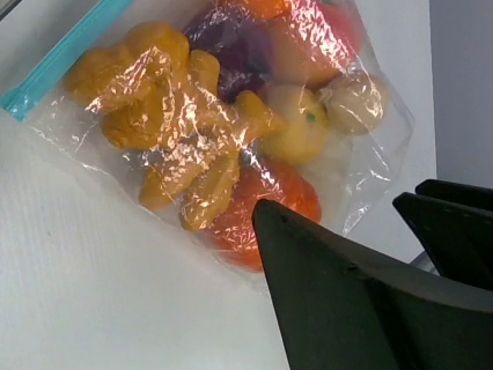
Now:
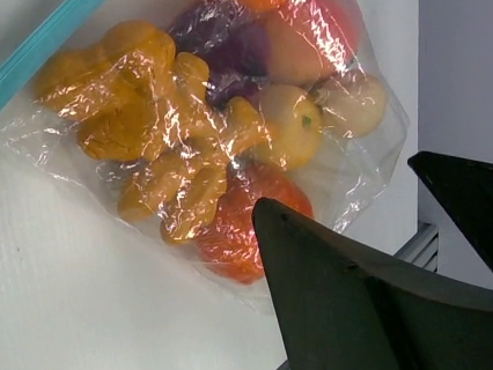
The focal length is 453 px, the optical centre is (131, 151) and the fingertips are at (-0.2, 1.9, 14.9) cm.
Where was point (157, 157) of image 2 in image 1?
[175, 146]
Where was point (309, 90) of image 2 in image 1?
[313, 89]
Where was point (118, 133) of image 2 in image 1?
[140, 122]
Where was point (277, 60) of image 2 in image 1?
[282, 60]
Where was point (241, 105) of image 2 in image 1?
[250, 99]
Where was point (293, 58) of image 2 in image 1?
[297, 58]
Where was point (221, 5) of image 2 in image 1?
[230, 9]
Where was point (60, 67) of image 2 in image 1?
[88, 64]
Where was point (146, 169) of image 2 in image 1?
[165, 157]
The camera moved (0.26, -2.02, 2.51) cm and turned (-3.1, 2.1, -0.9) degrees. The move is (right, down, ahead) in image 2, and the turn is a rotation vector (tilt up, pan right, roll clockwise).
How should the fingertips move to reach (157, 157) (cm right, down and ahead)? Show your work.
Match in image 1: (175, 146)
Lens distortion: small
Without the rotation = (175, 146) rotated by (3.1, -2.1, 0.9) degrees = (159, 122)
Shift in y = 122 - 157 = -35 px
Pixels from centre = 122 - 151 = -29 px
Depth = (focal length × move down - pixels from centre × move ahead) / shift = (453 × (-2.02) - (-29) × 2.51) / (-35) = (-915.06 - (-72.79)) / (-35) = -842.27 / (-35) = 24.1 cm
Right of the camera = (x - centre x) × depth / focal length = (157 - 131) × 24.1 / 453 = 1.4 cm
Down from the camera = (y - centre y) × depth / focal length = (157 - 151) × 24.1 / 453 = 0.3 cm
Offset = (right, down, depth) - fingertips = (1.4, 0.3, 24.1) - (-0.2, 1.9, 14.9) = (1.6, -1.6, 9.2) cm
Between the fingers? no
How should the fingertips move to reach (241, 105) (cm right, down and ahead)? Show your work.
Match in image 1: (250, 99)
Lens distortion: small
Without the rotation = (250, 99) rotated by (3.1, -2.1, 0.9) degrees = (234, 76)
Shift in y = 76 - 105 = -29 px
Pixels from centre = 76 - 151 = -75 px
Depth = (focal length × move down - pixels from centre × move ahead) / shift = (453 × (-2.02) - (-75) × 2.51) / (-29) = (-915.06 - (-188.25)) / (-29) = -726.81 / (-29) = 25.1 cm
Right of the camera = (x - centre x) × depth / focal length = (241 - 131) × 25.1 / 453 = 6.1 cm
Down from the camera = (y - centre y) × depth / focal length = (105 - 151) × 25.1 / 453 = -2.5 cm
Offset = (right, down, depth) - fingertips = (6.1, -2.5, 25.1) - (-0.2, 1.9, 14.9) = (6.3, -4.4, 10.2) cm
Between the fingers? no
